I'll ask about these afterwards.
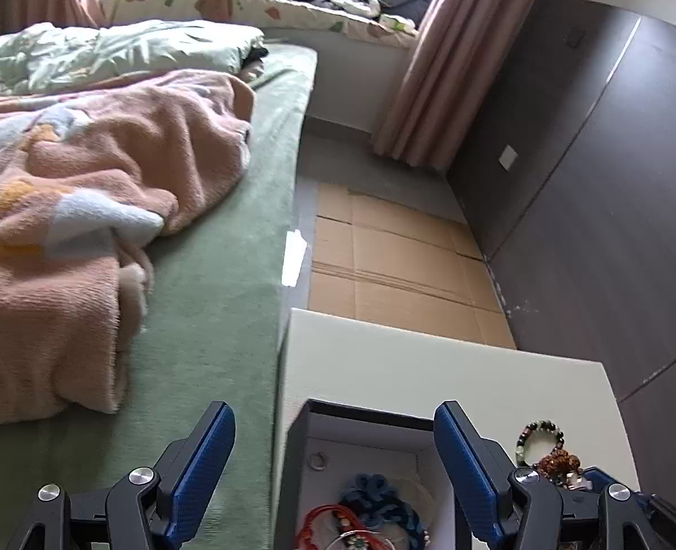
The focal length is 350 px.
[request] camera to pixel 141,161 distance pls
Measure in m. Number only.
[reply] 0.296
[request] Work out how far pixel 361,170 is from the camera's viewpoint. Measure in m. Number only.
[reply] 1.527
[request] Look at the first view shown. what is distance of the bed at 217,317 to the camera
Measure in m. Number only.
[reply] 0.266
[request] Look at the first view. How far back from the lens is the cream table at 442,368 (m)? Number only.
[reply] 0.300
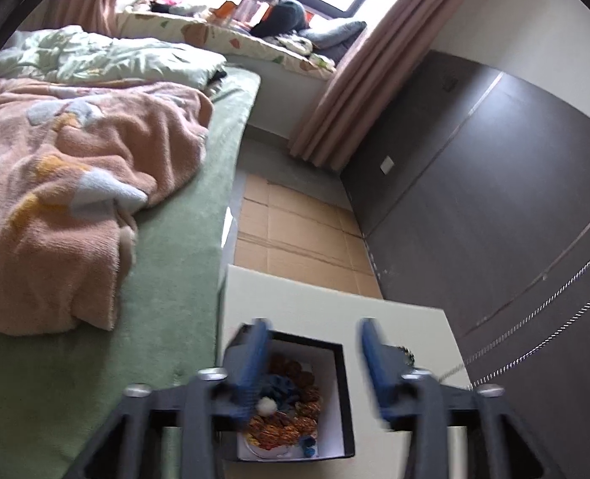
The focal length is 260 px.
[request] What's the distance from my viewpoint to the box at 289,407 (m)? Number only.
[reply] 0.210
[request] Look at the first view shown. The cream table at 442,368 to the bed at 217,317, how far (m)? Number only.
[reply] 0.203
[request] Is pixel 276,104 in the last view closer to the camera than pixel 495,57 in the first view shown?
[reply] No.
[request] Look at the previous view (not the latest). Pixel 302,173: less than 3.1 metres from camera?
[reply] Yes.
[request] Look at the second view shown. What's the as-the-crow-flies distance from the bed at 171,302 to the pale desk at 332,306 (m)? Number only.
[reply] 0.213
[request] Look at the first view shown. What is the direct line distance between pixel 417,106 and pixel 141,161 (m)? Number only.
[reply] 1.378
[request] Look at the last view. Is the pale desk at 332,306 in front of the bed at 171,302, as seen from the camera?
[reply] No.
